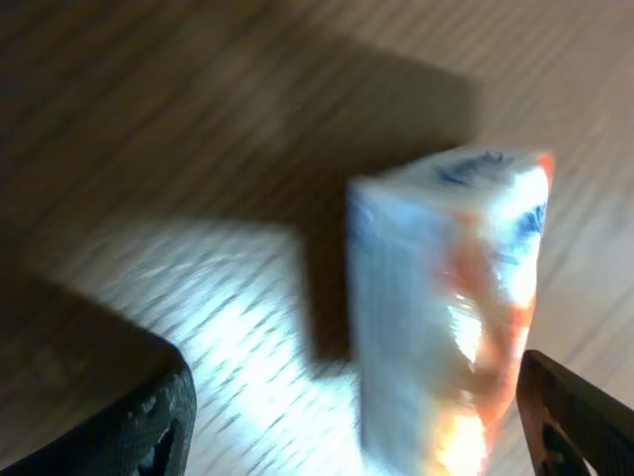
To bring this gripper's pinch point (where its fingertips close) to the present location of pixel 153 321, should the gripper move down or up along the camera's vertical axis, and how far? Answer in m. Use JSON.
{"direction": "up", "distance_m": 0.017}

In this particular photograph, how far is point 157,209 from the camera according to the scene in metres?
0.085

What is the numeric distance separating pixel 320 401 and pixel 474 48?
10.5 cm

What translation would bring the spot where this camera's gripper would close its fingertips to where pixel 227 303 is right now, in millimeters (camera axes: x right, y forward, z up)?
(-26, 4, 20)

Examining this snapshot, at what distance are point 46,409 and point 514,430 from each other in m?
0.182

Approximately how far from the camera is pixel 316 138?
0.096 metres

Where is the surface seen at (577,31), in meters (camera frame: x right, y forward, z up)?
(0.081, 0.126, 0.064)

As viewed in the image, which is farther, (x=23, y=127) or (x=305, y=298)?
(x=305, y=298)

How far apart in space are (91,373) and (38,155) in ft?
0.144

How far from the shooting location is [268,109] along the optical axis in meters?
0.089

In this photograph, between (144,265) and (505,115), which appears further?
(505,115)

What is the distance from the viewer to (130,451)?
2.84 inches

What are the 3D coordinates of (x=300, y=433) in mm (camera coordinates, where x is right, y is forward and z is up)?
(-5, 122, -55)

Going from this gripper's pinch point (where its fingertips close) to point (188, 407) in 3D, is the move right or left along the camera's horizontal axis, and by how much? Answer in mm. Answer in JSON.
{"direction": "left", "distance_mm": 35}

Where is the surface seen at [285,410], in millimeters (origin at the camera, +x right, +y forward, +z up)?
(-8, 117, -47)

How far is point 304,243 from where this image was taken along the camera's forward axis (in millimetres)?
103

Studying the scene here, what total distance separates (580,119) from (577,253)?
56 millimetres

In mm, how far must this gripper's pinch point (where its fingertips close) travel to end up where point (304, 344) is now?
21

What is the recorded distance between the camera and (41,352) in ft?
0.273

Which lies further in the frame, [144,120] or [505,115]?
[505,115]

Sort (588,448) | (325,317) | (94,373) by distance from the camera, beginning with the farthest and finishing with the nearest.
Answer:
(325,317) → (94,373) → (588,448)

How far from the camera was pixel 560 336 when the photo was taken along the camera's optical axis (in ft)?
0.593

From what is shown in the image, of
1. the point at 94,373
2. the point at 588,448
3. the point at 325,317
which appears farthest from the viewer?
the point at 325,317

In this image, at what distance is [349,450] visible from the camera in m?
0.135

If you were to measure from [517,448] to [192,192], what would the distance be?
193mm

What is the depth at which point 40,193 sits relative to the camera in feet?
0.246

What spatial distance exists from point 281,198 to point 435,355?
0.158 feet
